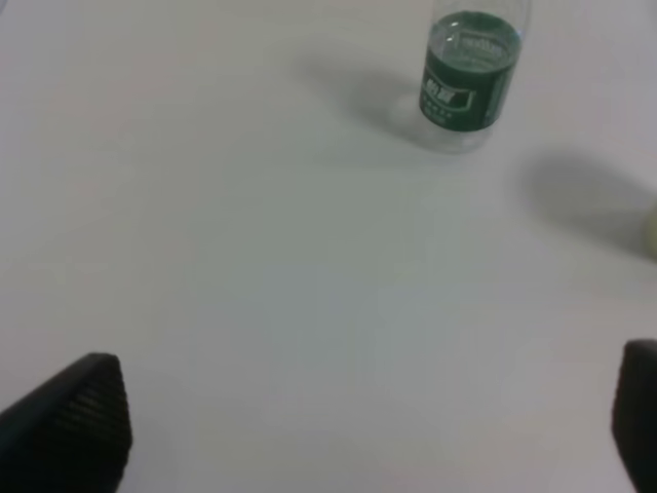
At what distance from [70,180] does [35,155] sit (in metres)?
0.036

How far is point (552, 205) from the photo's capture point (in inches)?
16.18

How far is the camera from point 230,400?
322 millimetres

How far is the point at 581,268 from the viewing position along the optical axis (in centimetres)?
38.1

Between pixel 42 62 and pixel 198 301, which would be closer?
pixel 198 301

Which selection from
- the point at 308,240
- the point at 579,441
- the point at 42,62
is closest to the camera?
the point at 579,441

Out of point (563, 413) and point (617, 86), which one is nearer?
point (563, 413)

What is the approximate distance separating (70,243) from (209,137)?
0.400ft

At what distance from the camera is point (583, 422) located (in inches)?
12.60

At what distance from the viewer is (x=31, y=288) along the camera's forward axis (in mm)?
360

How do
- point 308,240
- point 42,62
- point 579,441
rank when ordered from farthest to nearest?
point 42,62 > point 308,240 > point 579,441

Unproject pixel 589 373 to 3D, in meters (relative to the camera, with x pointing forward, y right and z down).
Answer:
(0.338, 0.137, 0.066)

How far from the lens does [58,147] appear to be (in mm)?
431

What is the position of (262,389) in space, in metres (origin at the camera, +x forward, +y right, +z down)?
(0.326, -0.038, 0.073)

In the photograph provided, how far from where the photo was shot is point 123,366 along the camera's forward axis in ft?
1.088

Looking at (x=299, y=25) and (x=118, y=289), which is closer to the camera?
(x=118, y=289)

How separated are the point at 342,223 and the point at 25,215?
0.199 m

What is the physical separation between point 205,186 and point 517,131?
0.743 feet

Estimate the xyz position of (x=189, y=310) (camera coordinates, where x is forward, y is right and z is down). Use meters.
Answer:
(0.354, -0.082, 0.035)

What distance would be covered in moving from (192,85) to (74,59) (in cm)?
9.9

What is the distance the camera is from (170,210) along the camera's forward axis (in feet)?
1.312

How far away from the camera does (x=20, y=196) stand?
0.403m

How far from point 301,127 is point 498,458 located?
261mm
